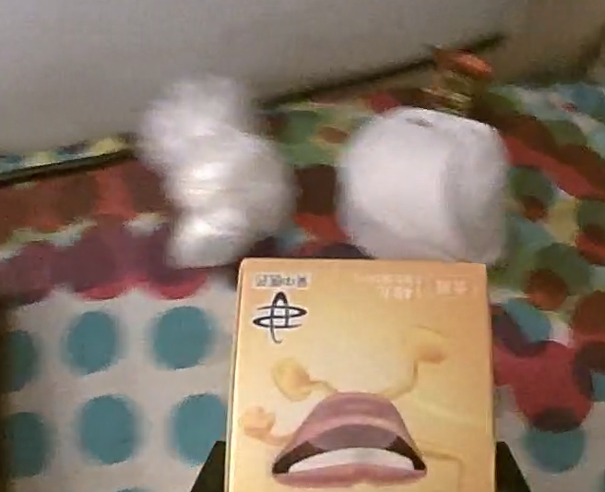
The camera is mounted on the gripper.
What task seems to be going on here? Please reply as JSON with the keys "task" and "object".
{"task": "holding or moving an object with a gripper", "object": "yellow-orange box with a mouth pictured on it"}
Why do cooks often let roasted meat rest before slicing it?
Resting helps the meat hold on to more of its juices when it is cut.
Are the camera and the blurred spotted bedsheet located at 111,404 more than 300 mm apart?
No.
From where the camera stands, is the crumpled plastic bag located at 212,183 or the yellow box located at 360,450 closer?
The yellow box.
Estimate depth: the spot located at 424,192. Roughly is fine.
171 mm.
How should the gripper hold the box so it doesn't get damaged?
Gently, by its sides, without crushing it
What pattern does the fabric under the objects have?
Multicoloured round dots
